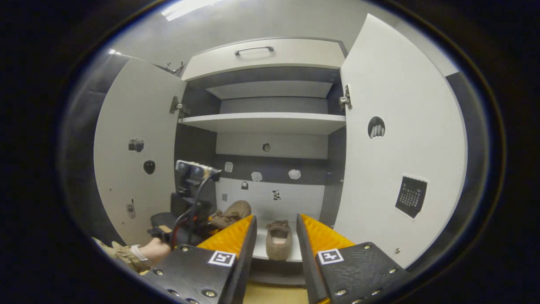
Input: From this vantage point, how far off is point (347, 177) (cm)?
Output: 25.6 cm
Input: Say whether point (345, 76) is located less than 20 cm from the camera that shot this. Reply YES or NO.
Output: NO
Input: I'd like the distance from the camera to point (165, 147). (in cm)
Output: 32.1 cm
